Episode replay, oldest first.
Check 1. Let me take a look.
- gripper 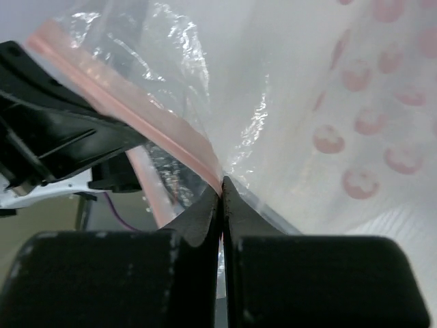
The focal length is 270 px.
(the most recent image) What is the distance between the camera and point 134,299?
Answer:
Approximately 35 mm
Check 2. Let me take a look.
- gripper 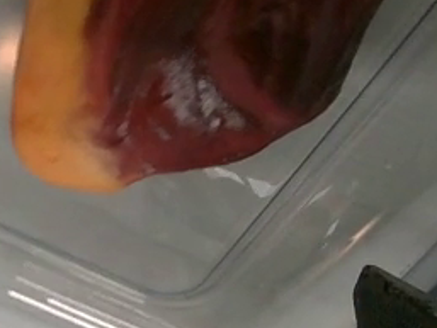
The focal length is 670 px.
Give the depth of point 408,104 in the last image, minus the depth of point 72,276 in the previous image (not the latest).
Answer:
172 mm
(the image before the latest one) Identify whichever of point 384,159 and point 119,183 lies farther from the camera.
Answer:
Point 119,183
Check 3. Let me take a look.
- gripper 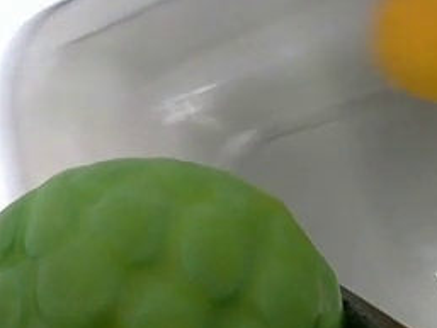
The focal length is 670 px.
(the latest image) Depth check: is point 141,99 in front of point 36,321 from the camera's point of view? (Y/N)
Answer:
N
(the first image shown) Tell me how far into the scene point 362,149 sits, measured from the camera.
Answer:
Approximately 303 mm
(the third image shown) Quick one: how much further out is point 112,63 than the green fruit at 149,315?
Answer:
Approximately 219 mm
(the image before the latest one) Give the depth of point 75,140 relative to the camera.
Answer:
Approximately 189 mm
